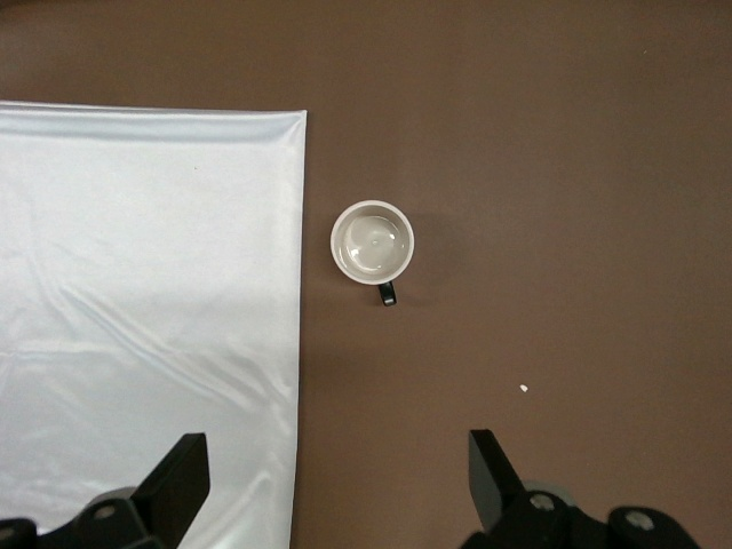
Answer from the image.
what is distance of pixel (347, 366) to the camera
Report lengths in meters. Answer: 0.531 m
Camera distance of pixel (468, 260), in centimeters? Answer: 51.6 cm
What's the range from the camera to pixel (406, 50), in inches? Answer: 19.9 in
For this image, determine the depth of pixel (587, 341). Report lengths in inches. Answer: 20.4 in
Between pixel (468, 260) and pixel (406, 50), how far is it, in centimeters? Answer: 25.1 cm
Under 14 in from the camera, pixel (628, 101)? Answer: No
